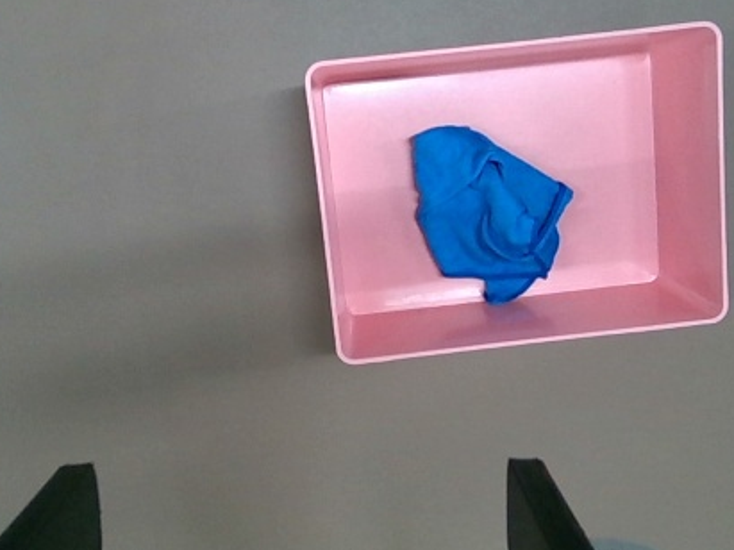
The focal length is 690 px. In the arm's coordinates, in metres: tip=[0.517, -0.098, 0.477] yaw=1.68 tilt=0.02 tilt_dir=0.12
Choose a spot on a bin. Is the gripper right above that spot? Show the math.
Bin: at (329, 220)
Going straight down, the gripper lands at: (331, 221)
Error right in the picture ≈ -0.002 m
Error up in the picture ≈ 0.000 m
Picture right, in the arm's axes = (cos(yaw), sin(yaw)) = (cos(1.68), sin(1.68)) = (-0.109, 0.994)
Picture up, in the arm's axes = (-sin(yaw), cos(yaw)) = (-0.994, -0.109)
Move = error right · picture right + error up · picture up = -0.002 · (-0.109, 0.994) + 0.000 · (-0.994, -0.109) = (0.000, -0.002) m
New position = tip + move = (0.517, -0.098) + (0.000, -0.002) = (0.517, -0.100) m
Length of the move = √(0.000² + (-0.002)²) = 0.002 m
Lined up (within 0.02 m)? 0.002 < 0.02, so yes
